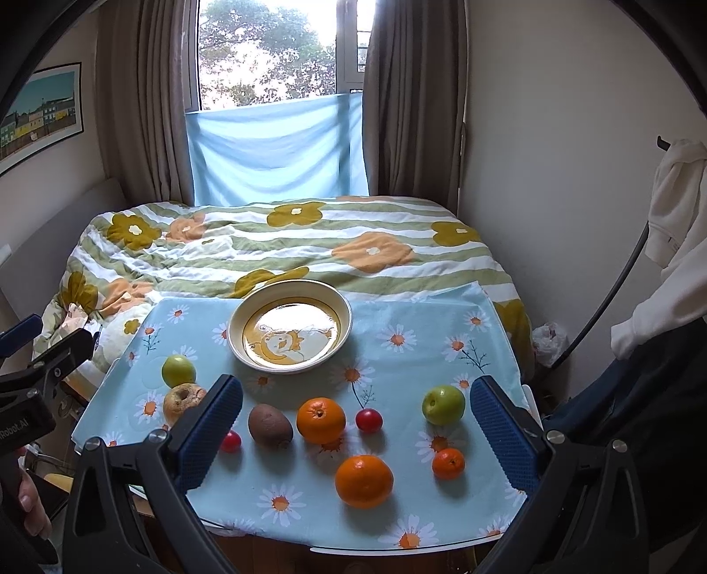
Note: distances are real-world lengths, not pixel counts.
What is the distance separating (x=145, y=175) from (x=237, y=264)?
42.49 inches

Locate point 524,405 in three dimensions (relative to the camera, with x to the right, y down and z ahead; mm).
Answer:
(227, 139, 291)

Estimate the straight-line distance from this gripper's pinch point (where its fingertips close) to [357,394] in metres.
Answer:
0.24

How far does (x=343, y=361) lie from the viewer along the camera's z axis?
15.57 inches

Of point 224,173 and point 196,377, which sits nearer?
point 196,377

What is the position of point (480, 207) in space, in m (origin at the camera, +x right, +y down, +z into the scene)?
(0.645, -0.484, 1.223)

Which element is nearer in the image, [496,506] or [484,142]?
[496,506]

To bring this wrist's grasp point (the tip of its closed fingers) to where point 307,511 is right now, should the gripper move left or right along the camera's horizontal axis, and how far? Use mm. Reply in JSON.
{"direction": "left", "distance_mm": 53}

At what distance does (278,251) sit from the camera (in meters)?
0.99

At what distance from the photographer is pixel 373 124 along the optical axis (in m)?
1.24

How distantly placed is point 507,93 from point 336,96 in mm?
944

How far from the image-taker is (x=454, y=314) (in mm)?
469

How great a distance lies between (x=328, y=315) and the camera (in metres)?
0.46

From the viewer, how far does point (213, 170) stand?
1414 millimetres

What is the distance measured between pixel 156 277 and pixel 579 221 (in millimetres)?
1549

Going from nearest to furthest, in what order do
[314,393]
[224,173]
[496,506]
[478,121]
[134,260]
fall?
1. [496,506]
2. [314,393]
3. [134,260]
4. [478,121]
5. [224,173]

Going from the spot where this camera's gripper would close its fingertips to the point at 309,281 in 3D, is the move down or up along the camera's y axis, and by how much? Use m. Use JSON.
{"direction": "up", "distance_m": 0.073}

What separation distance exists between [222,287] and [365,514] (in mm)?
810

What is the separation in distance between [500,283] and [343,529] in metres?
0.79

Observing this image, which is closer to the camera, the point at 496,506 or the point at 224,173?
the point at 496,506

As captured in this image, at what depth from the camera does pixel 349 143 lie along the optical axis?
56.55 inches

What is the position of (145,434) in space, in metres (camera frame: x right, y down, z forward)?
(-0.309, 0.196, 0.274)

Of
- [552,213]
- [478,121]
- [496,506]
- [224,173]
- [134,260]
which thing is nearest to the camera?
[496,506]

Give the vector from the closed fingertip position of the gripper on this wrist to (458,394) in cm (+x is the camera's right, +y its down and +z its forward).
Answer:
(12.3, 7.4, 16.7)

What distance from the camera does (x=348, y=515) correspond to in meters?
0.23

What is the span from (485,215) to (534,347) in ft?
2.37

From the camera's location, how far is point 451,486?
0.812 feet
